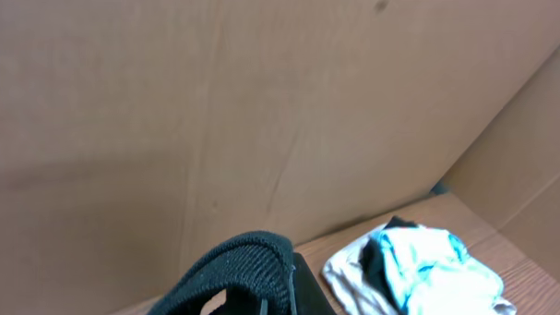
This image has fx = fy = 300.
distance from camera to the surface at (127,83) (centimetres)? No need to be exact.
Answer: about 24 centimetres
How far is the surface at (546,133) from the surface at (390,107) (centimetres)? No need to be exact.
Answer: about 53 centimetres
how far is the surface at (127,83) from the surface at (152,260) in real life
I need it in centimetres. No need to be exact.
Answer: about 30 centimetres
Q: distance between the surface at (350,275) and the surface at (526,242) (centimetres)? No need to be exact.
Answer: about 59 centimetres
Give the depth of the surface at (340,68) relative to the camera. I need it in centimetres. No need to be exact.
Answer: about 35 centimetres
Which is the more faraway one, the surface at (152,260) or the surface at (350,275)?
Answer: the surface at (350,275)
What's the depth to the surface at (526,242) (centimetres)? No need to be exact.
Answer: about 80 centimetres
The surface at (390,107) is how far from the camera (centimetres)? No need to be exact.
Answer: about 47 centimetres
